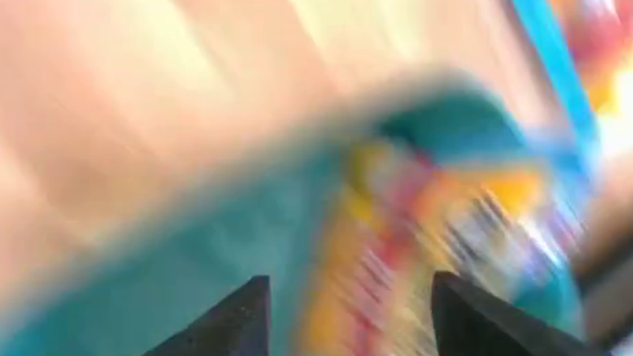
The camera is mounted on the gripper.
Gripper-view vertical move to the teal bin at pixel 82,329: down
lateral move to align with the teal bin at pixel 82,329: left: 0.113 meters
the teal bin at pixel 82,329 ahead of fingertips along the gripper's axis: 0.075 meters
